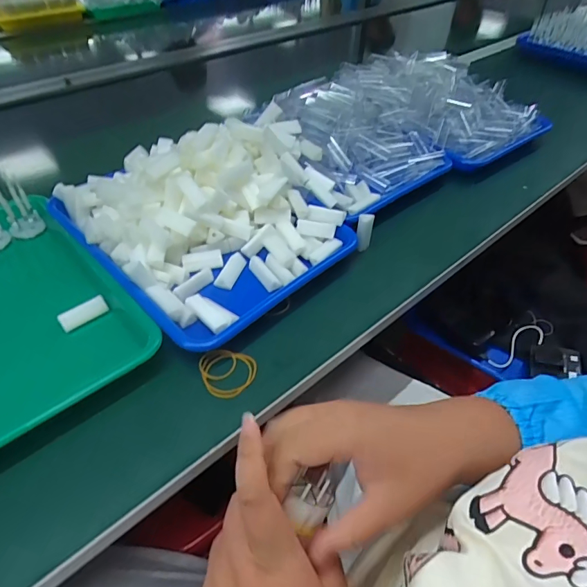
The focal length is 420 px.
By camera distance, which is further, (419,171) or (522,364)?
(522,364)

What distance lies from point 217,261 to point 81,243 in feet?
0.495

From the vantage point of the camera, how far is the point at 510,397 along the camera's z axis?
334mm

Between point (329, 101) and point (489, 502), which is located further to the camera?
point (329, 101)

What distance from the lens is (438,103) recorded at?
66.7 cm

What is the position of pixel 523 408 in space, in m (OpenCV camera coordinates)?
(0.180, 0.090, 0.325)

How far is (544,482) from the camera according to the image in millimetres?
227

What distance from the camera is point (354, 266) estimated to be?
0.518 meters

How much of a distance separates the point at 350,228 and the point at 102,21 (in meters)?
1.181

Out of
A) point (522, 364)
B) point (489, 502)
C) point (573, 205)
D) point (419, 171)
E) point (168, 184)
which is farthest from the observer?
point (573, 205)

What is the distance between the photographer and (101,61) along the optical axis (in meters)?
1.379

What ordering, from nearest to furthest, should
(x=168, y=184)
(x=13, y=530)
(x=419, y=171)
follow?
(x=13, y=530) < (x=168, y=184) < (x=419, y=171)

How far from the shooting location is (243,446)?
0.874ft

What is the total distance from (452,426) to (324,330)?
0.197 meters

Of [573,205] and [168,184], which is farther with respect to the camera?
[573,205]

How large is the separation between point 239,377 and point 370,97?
1.557ft

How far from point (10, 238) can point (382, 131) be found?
1.696 feet

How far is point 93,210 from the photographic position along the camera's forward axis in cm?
50.2

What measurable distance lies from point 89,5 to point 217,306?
117.9 cm

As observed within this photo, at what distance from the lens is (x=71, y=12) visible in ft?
3.605

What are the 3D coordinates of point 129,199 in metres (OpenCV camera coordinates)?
(-0.186, -0.106, 0.470)

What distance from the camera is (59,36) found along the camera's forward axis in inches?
44.45

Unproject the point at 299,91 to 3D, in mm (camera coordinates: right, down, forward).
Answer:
(10, -336, 695)
